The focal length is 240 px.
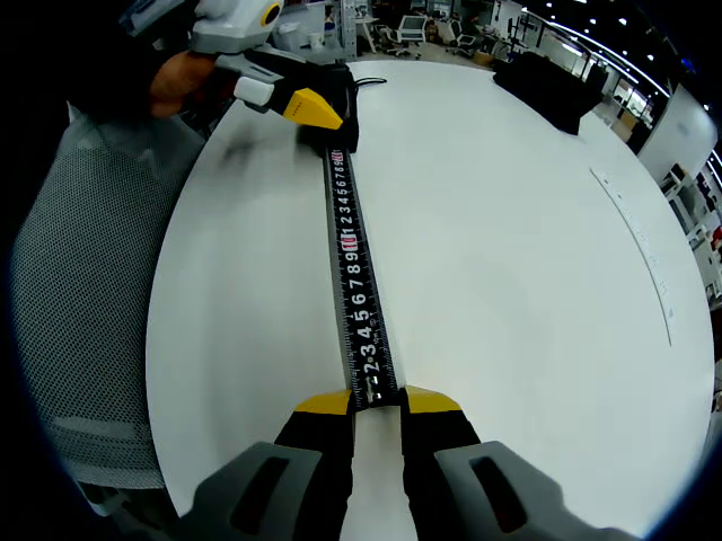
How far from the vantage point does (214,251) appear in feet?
0.552

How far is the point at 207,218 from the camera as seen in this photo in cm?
18.5

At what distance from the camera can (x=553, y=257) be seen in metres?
0.162

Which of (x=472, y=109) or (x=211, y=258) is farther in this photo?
(x=472, y=109)

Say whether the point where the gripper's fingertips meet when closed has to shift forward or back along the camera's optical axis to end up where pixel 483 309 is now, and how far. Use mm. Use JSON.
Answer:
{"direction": "forward", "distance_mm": 20}

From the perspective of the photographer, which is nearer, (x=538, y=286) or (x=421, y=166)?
(x=538, y=286)

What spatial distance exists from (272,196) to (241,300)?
0.317ft

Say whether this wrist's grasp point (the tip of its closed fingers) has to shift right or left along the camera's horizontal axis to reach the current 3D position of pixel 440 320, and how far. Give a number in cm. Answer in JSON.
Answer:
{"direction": "right", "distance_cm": 4.0}

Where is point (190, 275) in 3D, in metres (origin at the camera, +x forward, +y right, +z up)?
(0.159, -0.151, 0.001)

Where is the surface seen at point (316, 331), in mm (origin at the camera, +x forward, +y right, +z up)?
(141, -33, -34)

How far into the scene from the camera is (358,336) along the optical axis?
0.400ft

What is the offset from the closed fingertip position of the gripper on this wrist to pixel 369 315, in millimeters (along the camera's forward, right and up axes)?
(3, -4, 41)

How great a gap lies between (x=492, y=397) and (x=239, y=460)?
0.138 meters

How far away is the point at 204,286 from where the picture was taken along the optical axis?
15.5 cm

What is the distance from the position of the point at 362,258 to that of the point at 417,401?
3.52 inches

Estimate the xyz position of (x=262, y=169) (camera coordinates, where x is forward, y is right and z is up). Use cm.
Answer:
(21.0, -11.1, 11.0)

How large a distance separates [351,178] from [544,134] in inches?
13.58

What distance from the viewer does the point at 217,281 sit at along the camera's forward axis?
0.157 m

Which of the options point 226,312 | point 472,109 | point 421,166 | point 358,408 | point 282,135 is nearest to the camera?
point 358,408

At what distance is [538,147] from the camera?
238 mm

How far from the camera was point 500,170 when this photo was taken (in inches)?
8.11

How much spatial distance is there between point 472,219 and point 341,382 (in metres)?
0.154

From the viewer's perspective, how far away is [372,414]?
0.119 metres

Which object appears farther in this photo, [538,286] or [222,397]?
[538,286]

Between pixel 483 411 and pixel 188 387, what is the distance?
7.85 inches

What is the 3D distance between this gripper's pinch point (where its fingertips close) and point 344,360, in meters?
0.024

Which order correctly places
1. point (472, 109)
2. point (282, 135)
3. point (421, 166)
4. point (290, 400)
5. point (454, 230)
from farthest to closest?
point (472, 109), point (282, 135), point (421, 166), point (454, 230), point (290, 400)
